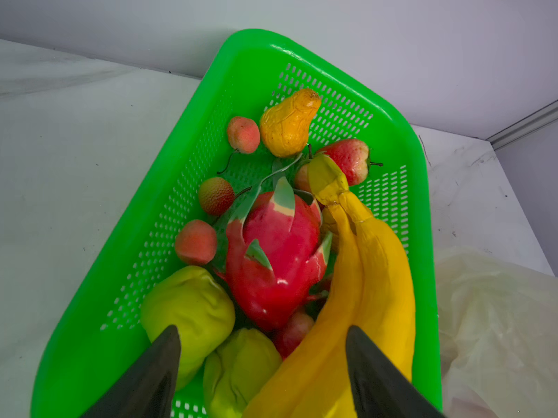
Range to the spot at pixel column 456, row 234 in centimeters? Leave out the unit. 44.2
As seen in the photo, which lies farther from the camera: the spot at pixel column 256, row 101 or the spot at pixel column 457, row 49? spot at pixel column 457, row 49
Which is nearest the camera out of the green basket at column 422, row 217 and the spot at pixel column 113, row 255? spot at pixel column 113, row 255
